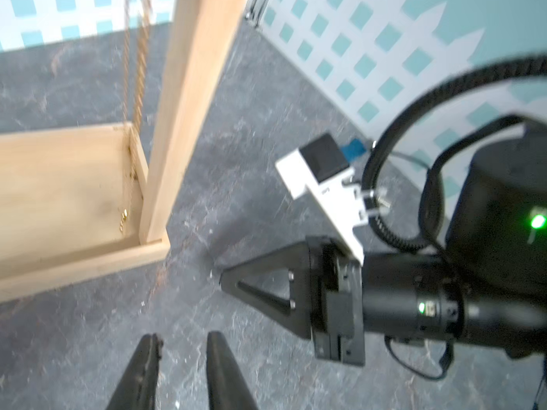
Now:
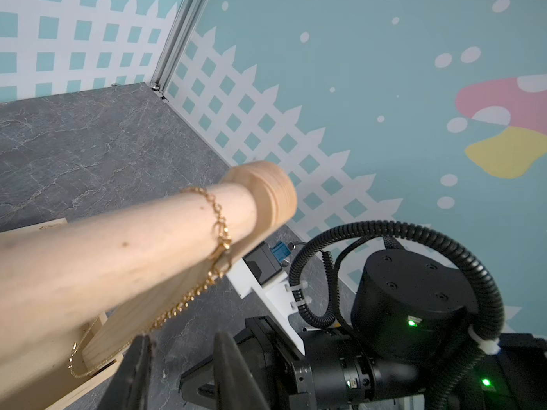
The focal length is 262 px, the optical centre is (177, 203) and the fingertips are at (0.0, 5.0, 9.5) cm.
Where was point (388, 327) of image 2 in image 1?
[501, 233]
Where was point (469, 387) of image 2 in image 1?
out of view
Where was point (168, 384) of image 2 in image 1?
[213, 282]
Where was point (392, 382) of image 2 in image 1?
[499, 325]
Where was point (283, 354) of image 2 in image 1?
[332, 263]
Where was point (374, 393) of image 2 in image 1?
[462, 329]
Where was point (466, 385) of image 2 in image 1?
out of view
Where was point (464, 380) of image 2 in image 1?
out of view
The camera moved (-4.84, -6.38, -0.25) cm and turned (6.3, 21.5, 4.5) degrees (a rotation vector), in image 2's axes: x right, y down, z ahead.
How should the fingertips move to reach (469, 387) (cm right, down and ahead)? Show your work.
In image 1: out of view, so can't triangulate
Estimated depth ~ 18.6 cm
Right of the camera ~ 20.8 cm
Down from the camera ~ 12.3 cm
Offset = (right, down, depth) - fingertips = (20.8, 12.3, 18.6) - (0.0, 5.0, 9.5) = (20.8, 7.3, 9.1) cm
Between the fingers? no
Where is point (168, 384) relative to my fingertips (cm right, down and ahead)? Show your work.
In image 1: (213, 282)
Lens distortion: small, but non-square pixels can throw off triangulation
Estimated depth ~ 26.9 cm
Right of the camera ~ -0.8 cm
Down from the camera ~ 17.5 cm
Offset = (right, down, depth) - fingertips = (-0.8, 17.5, 26.9) - (0.0, 5.0, 9.5) = (-0.8, 12.5, 17.4) cm
Between the fingers? no
